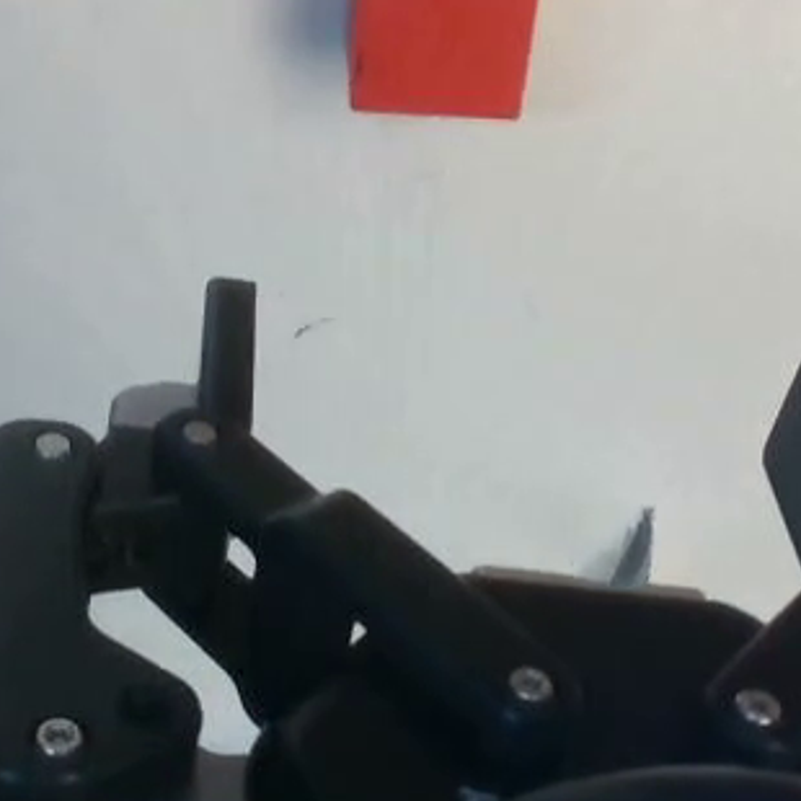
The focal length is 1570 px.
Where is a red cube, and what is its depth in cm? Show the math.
Location: (448, 21)
Edge pixels: (349, 13), (535, 24)
Size in pixels = √((535 − 349)² + (24 − 13)²) = 186 px
Physical size ≈ 5.1 cm
Distance = focal length × physical size / size in pixels = 1570 × 5.1 / 186 = 43.0 cm
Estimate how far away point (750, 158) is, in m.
0.52
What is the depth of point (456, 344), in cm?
56.3
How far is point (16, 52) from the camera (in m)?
0.49
